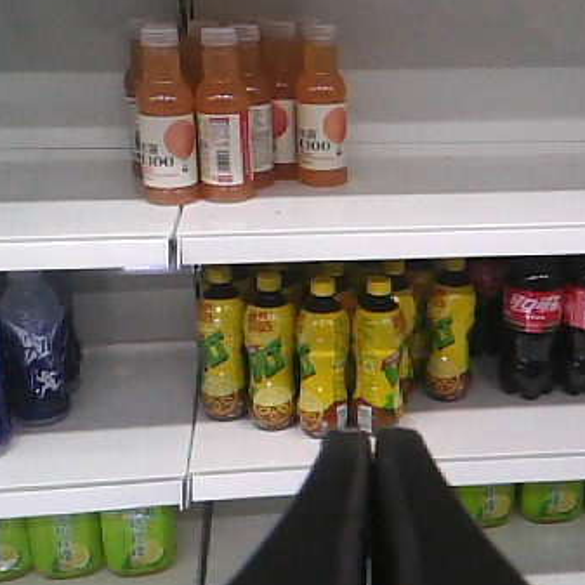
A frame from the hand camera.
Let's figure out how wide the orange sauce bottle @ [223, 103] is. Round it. 2 inches
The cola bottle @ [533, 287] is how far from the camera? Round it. 44 inches
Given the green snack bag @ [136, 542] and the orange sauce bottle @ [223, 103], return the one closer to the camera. The orange sauce bottle
